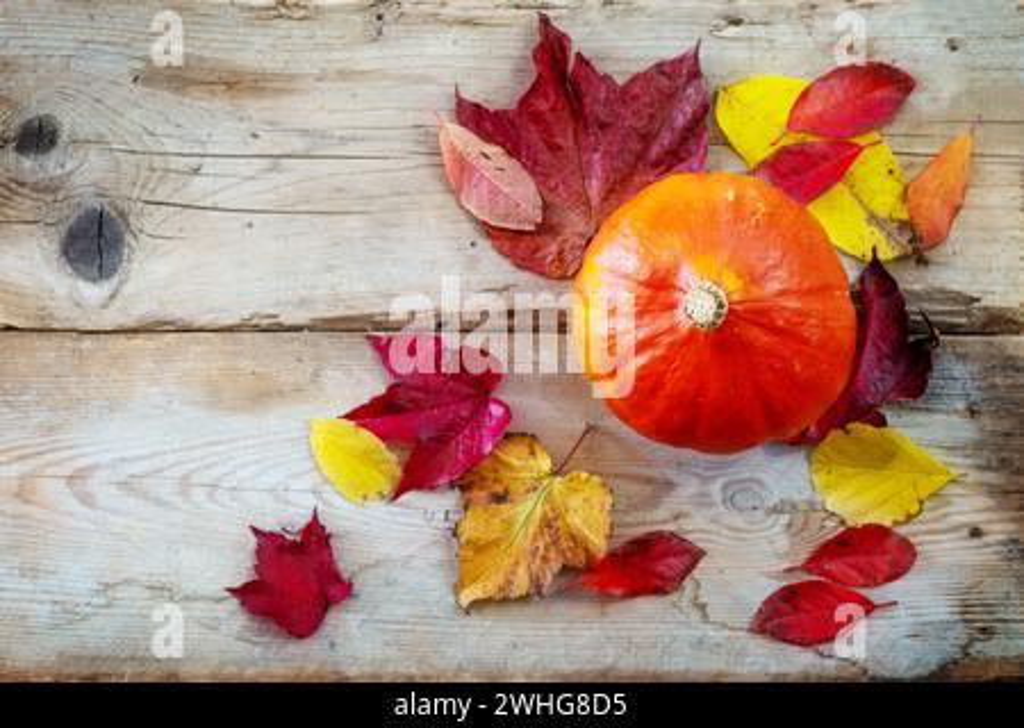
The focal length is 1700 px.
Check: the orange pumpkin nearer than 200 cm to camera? yes
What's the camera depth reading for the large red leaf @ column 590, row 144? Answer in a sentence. I'd estimate 101.8 cm.
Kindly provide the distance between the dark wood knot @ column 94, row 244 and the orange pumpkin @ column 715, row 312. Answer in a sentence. My estimate is 38.6 cm.
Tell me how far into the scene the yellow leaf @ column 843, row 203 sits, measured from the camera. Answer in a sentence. The camera is 103.5 cm from the yellow leaf @ column 843, row 203.
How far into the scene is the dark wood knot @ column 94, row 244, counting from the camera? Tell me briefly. Looks like 103.7 cm.
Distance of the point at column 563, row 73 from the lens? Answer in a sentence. That's 102.7 cm.
